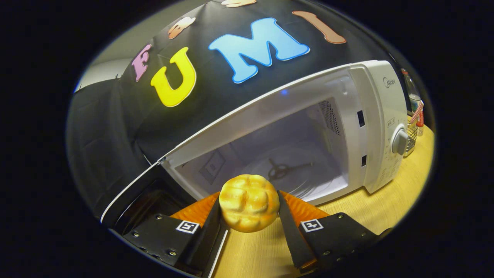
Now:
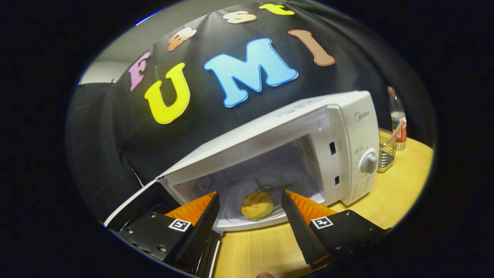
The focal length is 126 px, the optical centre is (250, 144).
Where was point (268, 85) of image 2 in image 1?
[278, 59]
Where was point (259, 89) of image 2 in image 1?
[269, 64]
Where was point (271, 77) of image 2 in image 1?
[281, 52]
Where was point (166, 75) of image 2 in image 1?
[171, 60]
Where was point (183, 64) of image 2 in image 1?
[186, 48]
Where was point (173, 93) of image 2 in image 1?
[179, 76]
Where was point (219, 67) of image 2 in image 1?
[225, 46]
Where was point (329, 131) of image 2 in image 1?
[356, 97]
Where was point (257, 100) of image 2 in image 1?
[268, 75]
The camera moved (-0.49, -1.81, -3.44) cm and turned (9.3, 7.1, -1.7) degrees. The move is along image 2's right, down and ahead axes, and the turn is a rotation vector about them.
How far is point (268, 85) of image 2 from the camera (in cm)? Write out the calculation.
Match in image 1: (278, 59)
Lens distortion: too large to triangulate
Estimated depth ≈ 46.5 cm
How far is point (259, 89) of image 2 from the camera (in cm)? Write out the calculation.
Match in image 1: (269, 64)
Lens distortion: too large to triangulate
Estimated depth ≈ 47.4 cm
